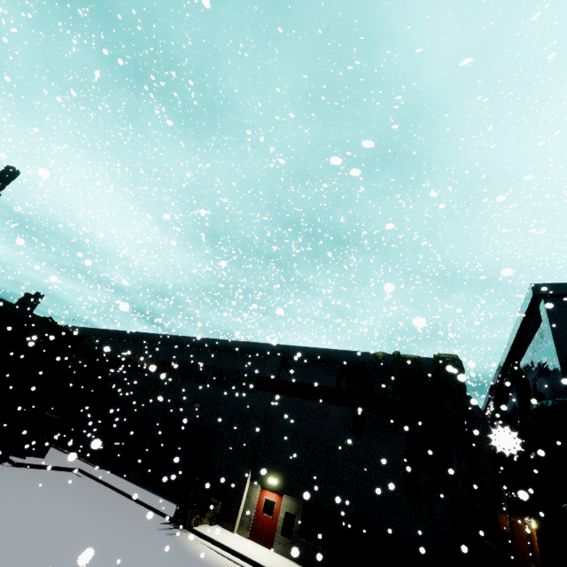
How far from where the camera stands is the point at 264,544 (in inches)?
579

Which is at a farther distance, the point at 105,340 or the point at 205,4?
the point at 105,340

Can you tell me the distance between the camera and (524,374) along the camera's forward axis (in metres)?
21.4

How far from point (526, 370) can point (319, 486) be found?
17583 mm

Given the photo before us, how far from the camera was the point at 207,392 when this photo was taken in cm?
2139

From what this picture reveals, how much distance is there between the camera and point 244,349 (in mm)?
22047

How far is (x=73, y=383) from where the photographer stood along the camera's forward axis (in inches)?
1115

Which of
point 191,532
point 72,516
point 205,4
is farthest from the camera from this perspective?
point 191,532

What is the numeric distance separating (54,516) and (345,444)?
13.4 meters

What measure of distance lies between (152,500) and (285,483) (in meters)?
8.26

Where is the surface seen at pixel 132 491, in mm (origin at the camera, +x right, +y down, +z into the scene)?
(-9374, 12893, 17594)

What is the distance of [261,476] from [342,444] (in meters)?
5.15

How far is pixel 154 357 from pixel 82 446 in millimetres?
8829

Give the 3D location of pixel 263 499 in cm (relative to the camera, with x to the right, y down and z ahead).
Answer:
(-112, 1209, 1588)

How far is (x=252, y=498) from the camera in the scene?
1611cm

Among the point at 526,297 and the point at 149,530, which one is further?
the point at 526,297

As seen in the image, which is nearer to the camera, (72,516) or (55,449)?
(72,516)

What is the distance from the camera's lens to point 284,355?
66.4 feet

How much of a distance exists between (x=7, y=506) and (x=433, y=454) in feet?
60.7

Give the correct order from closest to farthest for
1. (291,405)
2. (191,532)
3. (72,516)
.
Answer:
(72,516), (191,532), (291,405)

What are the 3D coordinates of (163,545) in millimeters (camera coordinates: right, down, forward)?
(-5088, 11096, 12016)

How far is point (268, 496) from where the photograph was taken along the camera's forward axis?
624 inches

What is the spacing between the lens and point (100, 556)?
380 inches
